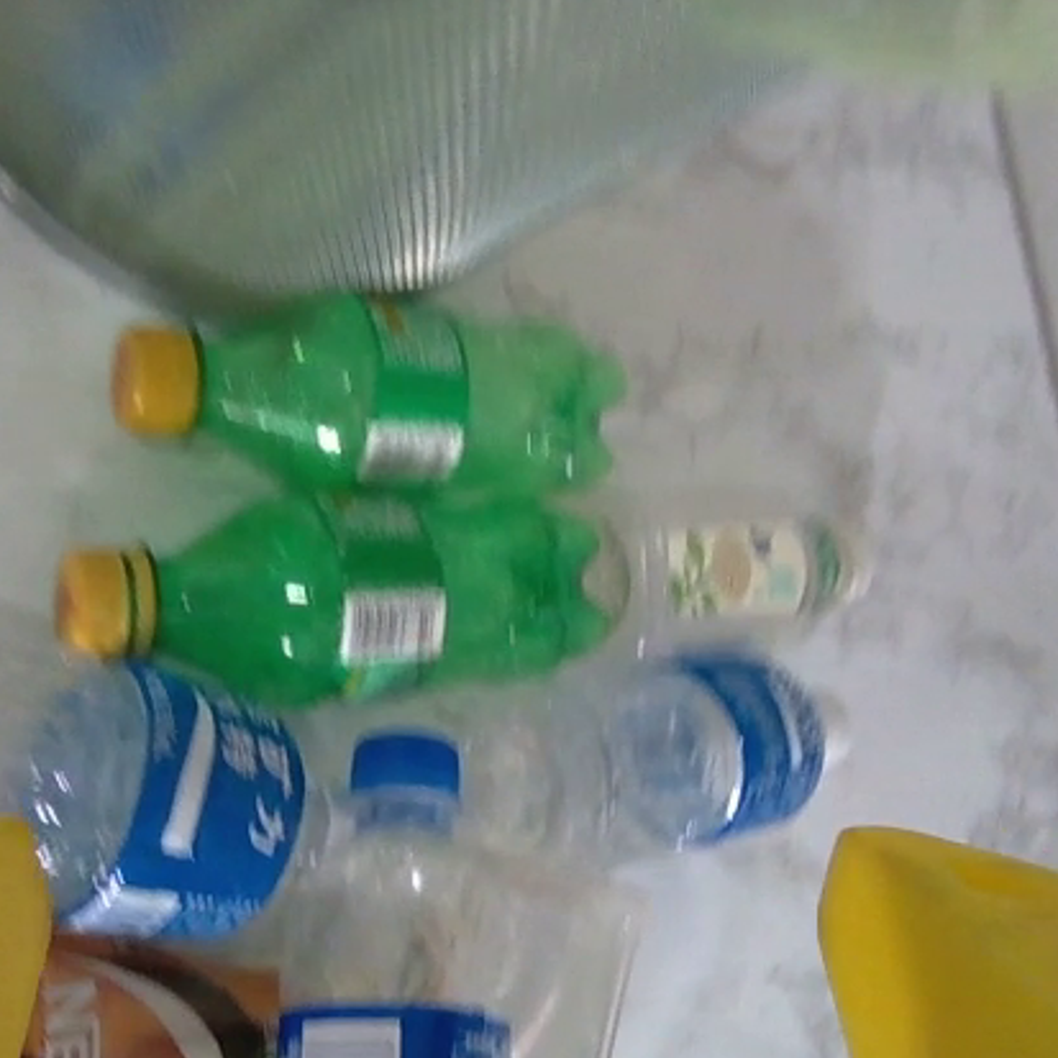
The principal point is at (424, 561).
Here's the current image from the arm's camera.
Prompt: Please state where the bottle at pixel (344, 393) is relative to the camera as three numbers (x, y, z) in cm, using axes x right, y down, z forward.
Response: (-2.2, -4.6, 27.7)

